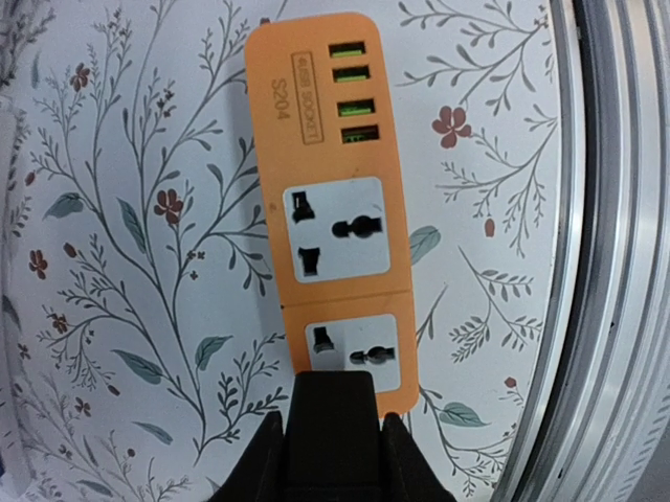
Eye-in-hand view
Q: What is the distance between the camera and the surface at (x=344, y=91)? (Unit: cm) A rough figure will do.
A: 11
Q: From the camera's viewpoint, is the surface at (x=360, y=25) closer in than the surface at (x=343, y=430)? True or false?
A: false
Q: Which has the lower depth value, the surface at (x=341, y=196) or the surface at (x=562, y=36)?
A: surface at (x=341, y=196)
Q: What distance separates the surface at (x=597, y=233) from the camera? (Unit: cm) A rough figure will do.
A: 17
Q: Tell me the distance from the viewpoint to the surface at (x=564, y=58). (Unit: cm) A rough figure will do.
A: 15
